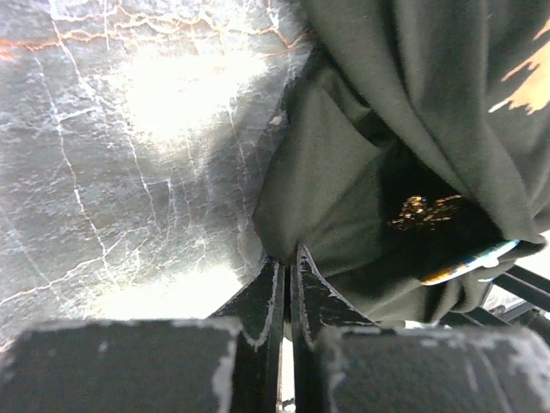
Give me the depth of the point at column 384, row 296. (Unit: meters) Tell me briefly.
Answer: Roughly 0.159 m from the viewpoint.
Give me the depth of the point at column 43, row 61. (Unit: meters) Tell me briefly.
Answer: Roughly 0.093 m from the viewpoint.
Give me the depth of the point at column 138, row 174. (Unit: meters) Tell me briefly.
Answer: Roughly 0.117 m from the viewpoint.
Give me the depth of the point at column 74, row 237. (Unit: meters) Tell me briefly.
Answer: Roughly 0.113 m from the viewpoint.
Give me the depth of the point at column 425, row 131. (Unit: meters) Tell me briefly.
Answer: Roughly 0.130 m from the viewpoint.
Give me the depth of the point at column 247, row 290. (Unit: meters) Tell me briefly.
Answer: Roughly 0.099 m from the viewpoint.
